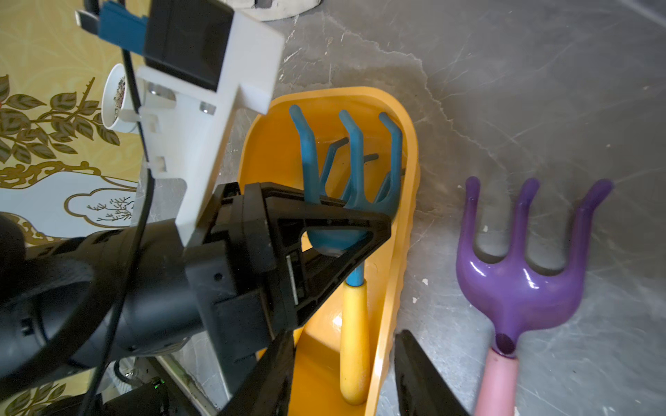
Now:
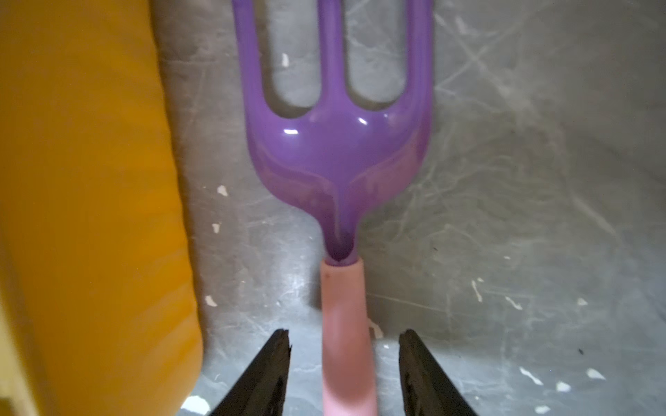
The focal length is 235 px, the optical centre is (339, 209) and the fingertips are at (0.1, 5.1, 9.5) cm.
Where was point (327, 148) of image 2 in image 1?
[506, 286]
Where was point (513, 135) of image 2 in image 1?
[648, 318]
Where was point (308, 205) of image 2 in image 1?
[488, 312]
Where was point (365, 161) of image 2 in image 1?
[529, 300]
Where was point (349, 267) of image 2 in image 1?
[509, 359]
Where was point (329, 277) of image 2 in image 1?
[496, 361]
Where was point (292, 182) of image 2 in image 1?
[480, 296]
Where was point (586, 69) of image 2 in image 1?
out of view
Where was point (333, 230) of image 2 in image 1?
[500, 333]
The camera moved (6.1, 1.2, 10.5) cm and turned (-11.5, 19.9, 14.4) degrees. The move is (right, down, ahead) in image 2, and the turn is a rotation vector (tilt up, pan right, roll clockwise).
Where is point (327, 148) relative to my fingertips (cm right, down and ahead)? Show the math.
In image 1: (506, 286)
Lens distortion: small
With the camera's turn undone = (506, 286) rotated by (11.5, -19.9, -14.4) degrees = (408, 202)
Parallax in x = 408 - 327 = 81 px
Pixels from centre = 408 - 339 = 69 px
Depth = (focal length * move right - pixels from centre * move ahead) / parallax = (235 * 6.1 - 69 * 10.5) / 81 = (1433.5 - 724.5) / 81 = 709 / 81 = 8.8 cm
Right of the camera ~ -0.5 cm
Down from the camera ~ -2.1 cm
Offset = (right, down, depth) - fingertips = (-0.5, -2.1, 8.8) - (0.1, 5.1, 9.5) = (-0.6, -7.2, -0.7) cm
Between the fingers? no
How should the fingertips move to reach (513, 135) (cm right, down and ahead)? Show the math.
In image 1: (648, 318)
Lens distortion: small, but non-square pixels can throw off triangulation
Depth by eye ~ 8.6 cm
Right of the camera ~ 6.4 cm
Down from the camera ~ -2.5 cm
Offset = (right, down, depth) - fingertips = (6.4, -2.5, 8.6) - (0.1, 5.1, 9.5) = (6.3, -7.6, -0.9) cm
Between the fingers? no
